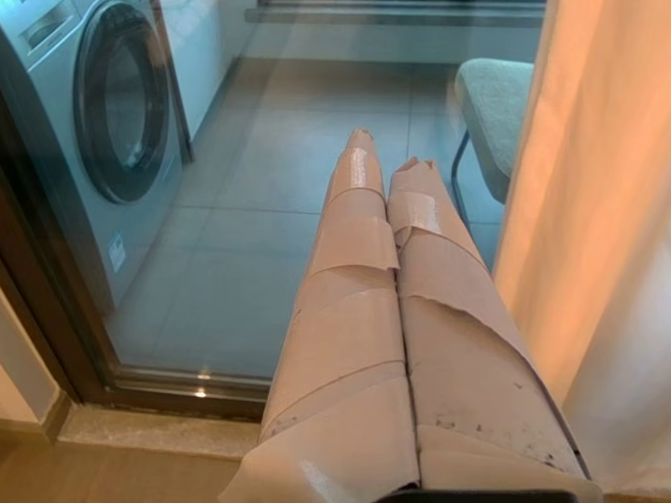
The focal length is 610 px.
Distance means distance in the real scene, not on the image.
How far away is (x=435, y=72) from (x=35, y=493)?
109.4 cm

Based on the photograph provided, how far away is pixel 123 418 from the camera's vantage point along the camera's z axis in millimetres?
1291

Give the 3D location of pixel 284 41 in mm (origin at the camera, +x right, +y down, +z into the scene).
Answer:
(-63, -256, 735)

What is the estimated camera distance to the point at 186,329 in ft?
3.908

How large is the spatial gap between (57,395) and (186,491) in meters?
0.347

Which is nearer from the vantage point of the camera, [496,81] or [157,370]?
[496,81]

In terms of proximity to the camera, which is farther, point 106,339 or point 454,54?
point 106,339

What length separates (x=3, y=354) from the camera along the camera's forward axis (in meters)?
1.095

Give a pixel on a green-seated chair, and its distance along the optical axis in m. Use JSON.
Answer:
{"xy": [496, 109], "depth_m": 0.749}

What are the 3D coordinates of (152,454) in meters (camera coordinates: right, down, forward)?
(-0.370, 0.410, 1.232)

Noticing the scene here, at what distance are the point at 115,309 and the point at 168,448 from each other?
0.307m

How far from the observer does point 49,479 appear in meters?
1.211

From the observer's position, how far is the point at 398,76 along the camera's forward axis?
74.0cm

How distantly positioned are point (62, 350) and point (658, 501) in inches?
45.46

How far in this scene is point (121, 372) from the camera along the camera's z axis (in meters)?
1.292

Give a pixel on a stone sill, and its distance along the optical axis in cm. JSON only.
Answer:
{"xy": [155, 431], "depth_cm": 126.3}

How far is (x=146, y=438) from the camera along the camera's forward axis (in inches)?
49.41

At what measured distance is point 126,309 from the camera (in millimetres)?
1177
